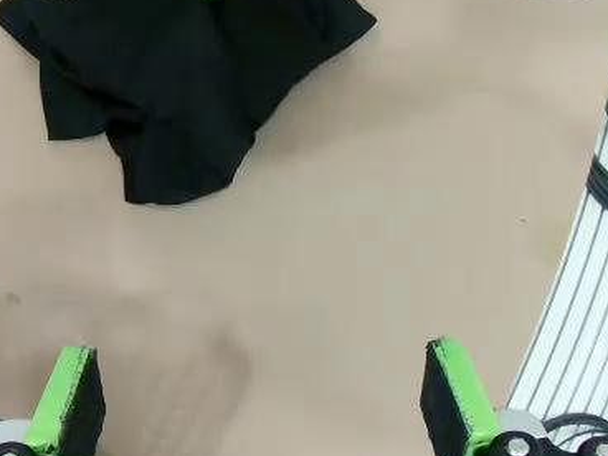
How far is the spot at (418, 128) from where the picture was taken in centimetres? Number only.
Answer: 48.2
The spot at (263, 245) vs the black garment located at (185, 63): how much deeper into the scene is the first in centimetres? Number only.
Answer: 6.5
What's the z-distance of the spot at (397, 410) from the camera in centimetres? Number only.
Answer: 47.5
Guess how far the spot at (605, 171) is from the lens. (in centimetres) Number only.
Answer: 67.1
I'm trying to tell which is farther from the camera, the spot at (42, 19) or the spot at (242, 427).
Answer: spot at (242, 427)
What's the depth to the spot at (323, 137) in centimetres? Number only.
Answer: 46.6
